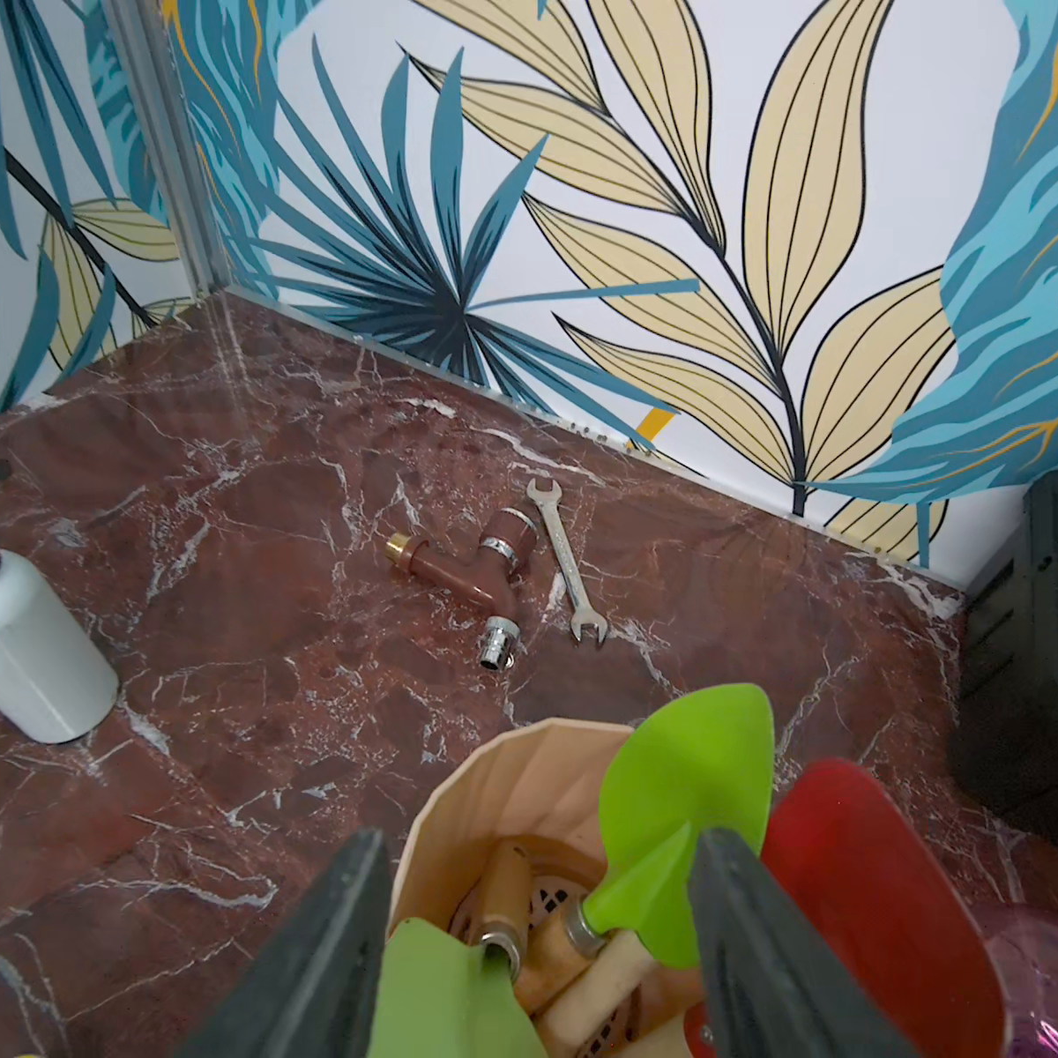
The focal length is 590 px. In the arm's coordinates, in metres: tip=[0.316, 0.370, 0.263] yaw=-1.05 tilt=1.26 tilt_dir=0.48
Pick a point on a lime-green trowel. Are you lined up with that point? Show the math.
Lime-green trowel: pixel (688, 787)
Going straight down, the gripper lands at: (492, 1014)
Error right in the image ≈ 0.068 m
Error up in the image ≈ 0.061 m
Image right, in the arm's axes = (cos(yaw), sin(yaw)) = (cos(-1.05), sin(-1.05)) = (0.498, -0.867)
Image up, in the arm's axes = (-sin(yaw), cos(yaw)) = (0.867, 0.498)
Move = error right × image right + error up × image up = 0.068 × (0.498, -0.867) + 0.061 × (0.867, 0.498) = (0.087, -0.029) m
Goal = tip + move = (0.316, 0.370) + (0.087, -0.029) = (0.403, 0.341) m
Distance to move = √(0.087² + (-0.029)²) = 0.092 m
Lined up (within 0.02 m)? 0.092 ≥ 0.02, so no
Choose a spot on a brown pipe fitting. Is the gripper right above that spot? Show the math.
Brown pipe fitting: pixel (467, 576)
Going straight down, the gripper lands at: (492, 1014)
Error right in the image ≈ -0.027 m
Error up in the image ≈ 0.234 m
Image right, in the arm's axes = (cos(yaw), sin(yaw)) = (cos(-1.05), sin(-1.05)) = (0.498, -0.867)
Image up, in the arm's axes = (-sin(yaw), cos(yaw)) = (0.867, 0.498)
Move = error right × image right + error up × image up = -0.027 × (0.498, -0.867) + 0.234 × (0.867, 0.498) = (0.189, 0.140) m
Goal = tip + move = (0.316, 0.370) + (0.189, 0.140) = (0.505, 0.510) m
Distance to move = √(0.189² + 0.140²) = 0.235 m
Lined up (within 0.02 m)? 0.235 ≥ 0.02, so no
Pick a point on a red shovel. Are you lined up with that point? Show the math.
Red shovel: pixel (862, 872)
Going straight down, the gripper lands at: (492, 1014)
Error right in the image ≈ 0.091 m
Error up in the image ≈ 0.018 m
Image right, in the arm's axes = (cos(yaw), sin(yaw)) = (cos(-1.05), sin(-1.05)) = (0.498, -0.867)
Image up, in the arm's axes = (-sin(yaw), cos(yaw)) = (0.867, 0.498)
Move = error right × image right + error up × image up = 0.091 × (0.498, -0.867) + 0.018 × (0.867, 0.498) = (0.061, -0.070) m
Goal = tip + move = (0.316, 0.370) + (0.061, -0.070) = (0.377, 0.300) m
Distance to move = √(0.061² + (-0.070)²) = 0.093 m
Lined up (within 0.02 m)? 0.093 ≥ 0.02, so no
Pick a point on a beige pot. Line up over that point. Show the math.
Beige pot: pixel (504, 769)
Going straight down, the gripper lands at: (492, 1014)
Error right in the image ≈ 0.001 m
Error up in the image ≈ 0.079 m
Image right, in the arm's axes = (cos(yaw), sin(yaw)) = (cos(-1.05), sin(-1.05)) = (0.498, -0.867)
Image up, in the arm's axes = (-sin(yaw), cos(yaw)) = (0.867, 0.498)
Move = error right × image right + error up × image up = 0.001 × (0.498, -0.867) + 0.079 × (0.867, 0.498) = (0.069, 0.038) m
Goal = tip + move = (0.316, 0.370) + (0.069, 0.038) = (0.385, 0.408) m
Distance to move = √(0.069² + 0.038²) = 0.079 m
Lined up to begin with (within 0.02 m)? 0.079 ≥ 0.02, so no
